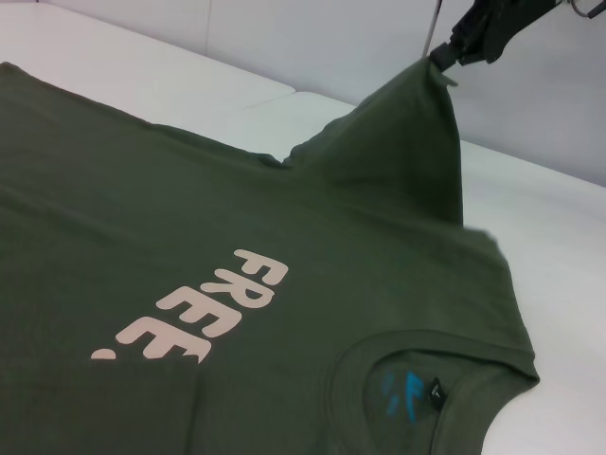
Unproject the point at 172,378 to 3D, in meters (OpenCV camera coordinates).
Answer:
(-0.068, 0.082, 0.321)

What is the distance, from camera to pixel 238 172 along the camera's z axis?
57.2 cm

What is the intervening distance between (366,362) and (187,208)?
21.7 cm

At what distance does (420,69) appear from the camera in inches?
20.69

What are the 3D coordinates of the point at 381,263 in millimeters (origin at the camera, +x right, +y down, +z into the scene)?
(70, 27, 478)

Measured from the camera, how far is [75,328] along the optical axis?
0.344 metres

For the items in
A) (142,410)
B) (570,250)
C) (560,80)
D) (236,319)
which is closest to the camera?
(142,410)

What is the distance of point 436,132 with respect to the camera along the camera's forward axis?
53.7cm

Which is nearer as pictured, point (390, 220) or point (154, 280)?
point (154, 280)

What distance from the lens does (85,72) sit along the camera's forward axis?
76.6 centimetres

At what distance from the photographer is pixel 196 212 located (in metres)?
0.493

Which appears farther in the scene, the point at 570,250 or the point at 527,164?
the point at 527,164

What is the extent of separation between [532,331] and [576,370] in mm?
42

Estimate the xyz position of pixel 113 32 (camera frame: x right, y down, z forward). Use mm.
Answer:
(-305, -331, 971)

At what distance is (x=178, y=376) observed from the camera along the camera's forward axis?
323 millimetres

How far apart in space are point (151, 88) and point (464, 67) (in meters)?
0.427

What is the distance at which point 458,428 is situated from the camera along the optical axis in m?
0.325

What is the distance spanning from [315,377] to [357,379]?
2.6cm

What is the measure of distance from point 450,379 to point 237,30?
2.362ft

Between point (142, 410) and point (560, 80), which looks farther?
point (560, 80)

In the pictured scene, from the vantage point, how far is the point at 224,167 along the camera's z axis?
0.578 meters

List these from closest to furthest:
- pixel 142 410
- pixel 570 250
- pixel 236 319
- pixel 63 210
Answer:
1. pixel 142 410
2. pixel 236 319
3. pixel 63 210
4. pixel 570 250

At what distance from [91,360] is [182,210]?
19.1 centimetres
